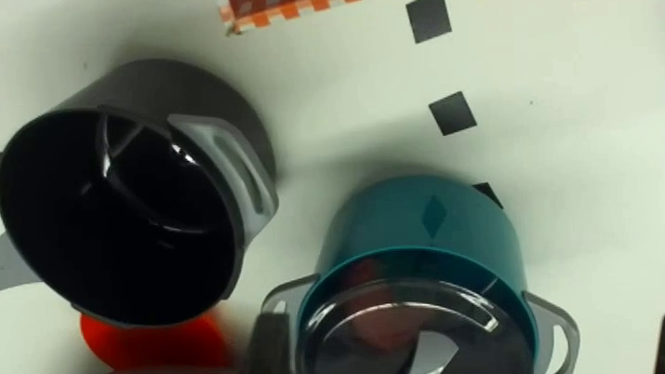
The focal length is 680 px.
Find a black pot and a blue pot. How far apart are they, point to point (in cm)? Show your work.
Black pot: pixel (134, 190), depth ≈ 37.8 cm
Blue pot: pixel (419, 323), depth ≈ 30.3 cm
Gap in the image plane ≈ 16.3 cm
Depth gap = 37.8 - 30.3 = 7.5 cm
Straight-line distance = sqrt(gap in the image plane^2 + depth gap^2) = sqrt(16.3^2 + 7.5^2) = 17.9 cm
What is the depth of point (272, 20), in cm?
22.8
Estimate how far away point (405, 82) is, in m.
0.336
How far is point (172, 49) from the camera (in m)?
0.343
